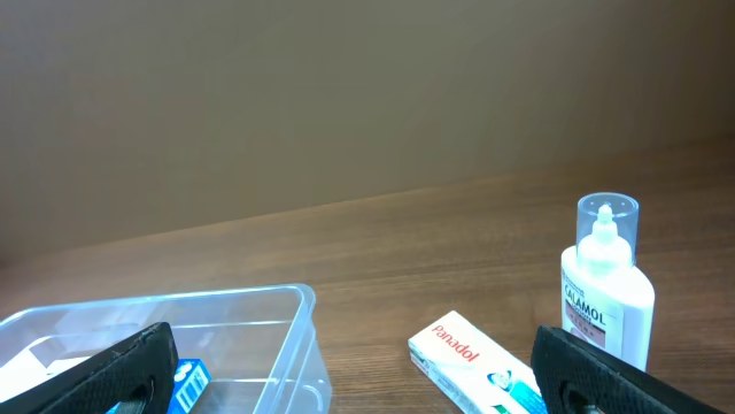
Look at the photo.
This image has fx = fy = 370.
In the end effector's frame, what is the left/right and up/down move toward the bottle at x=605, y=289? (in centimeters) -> Shift 13.8 centimeters right and 6.0 centimeters down.
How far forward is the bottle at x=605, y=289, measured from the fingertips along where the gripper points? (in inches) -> It's 4.0 inches.
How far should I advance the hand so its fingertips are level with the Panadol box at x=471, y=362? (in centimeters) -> That'd be 12.3 centimeters.
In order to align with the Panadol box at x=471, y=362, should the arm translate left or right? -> Right.
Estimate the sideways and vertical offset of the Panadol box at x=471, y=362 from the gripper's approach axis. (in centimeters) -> Move 7.6 centimeters right and 14.1 centimeters down.
